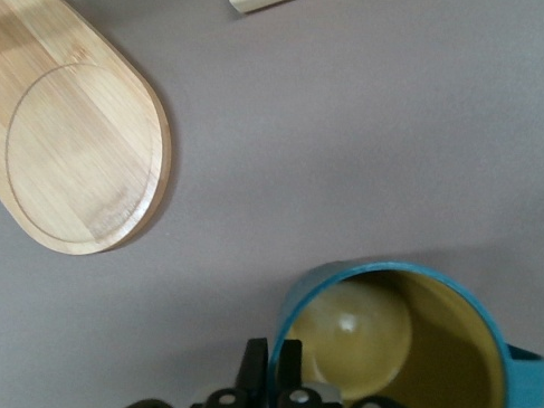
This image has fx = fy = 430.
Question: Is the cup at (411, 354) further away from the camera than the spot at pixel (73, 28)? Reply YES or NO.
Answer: NO

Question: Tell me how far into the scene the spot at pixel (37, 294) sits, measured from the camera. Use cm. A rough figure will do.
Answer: approx. 31cm

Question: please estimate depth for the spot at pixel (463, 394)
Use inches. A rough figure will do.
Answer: approx. 6in

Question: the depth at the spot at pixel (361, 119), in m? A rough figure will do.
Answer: approx. 0.24m

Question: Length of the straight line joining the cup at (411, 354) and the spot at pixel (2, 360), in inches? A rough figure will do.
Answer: approx. 12in

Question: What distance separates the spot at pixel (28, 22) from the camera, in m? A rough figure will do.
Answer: approx. 0.29m

